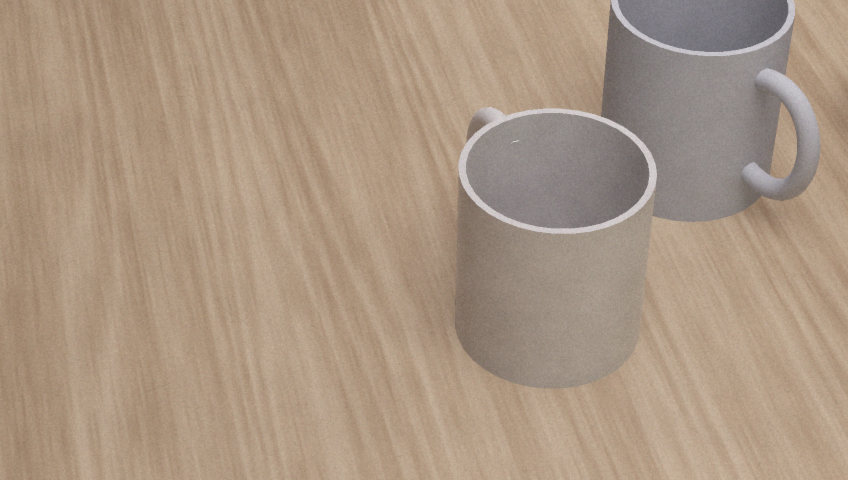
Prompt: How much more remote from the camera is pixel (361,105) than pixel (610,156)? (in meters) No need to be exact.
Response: 0.14

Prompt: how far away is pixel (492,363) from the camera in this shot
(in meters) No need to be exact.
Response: 0.83

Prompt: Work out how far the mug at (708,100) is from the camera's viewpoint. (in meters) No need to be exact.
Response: 0.87

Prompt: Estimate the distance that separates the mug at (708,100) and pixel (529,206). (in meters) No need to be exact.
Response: 0.09

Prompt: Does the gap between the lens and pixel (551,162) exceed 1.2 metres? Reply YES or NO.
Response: NO

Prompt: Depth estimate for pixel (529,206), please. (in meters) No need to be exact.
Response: 0.87

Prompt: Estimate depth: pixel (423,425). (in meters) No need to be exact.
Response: 0.82

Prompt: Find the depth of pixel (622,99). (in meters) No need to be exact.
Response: 0.89

